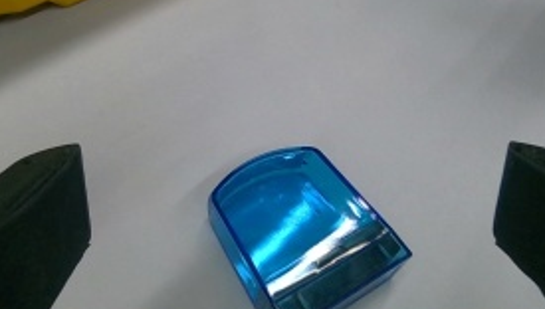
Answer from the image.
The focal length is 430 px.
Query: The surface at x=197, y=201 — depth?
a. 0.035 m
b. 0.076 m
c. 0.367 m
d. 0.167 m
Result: d. 0.167 m
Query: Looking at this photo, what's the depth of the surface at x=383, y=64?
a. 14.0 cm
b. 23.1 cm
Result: b. 23.1 cm
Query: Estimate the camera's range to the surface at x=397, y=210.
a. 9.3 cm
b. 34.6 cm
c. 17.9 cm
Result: c. 17.9 cm
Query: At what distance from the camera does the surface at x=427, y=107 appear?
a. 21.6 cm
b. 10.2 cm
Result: a. 21.6 cm
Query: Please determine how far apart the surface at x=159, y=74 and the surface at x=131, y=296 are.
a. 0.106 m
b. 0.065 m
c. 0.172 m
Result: a. 0.106 m
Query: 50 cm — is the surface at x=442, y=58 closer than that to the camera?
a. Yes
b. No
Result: a. Yes
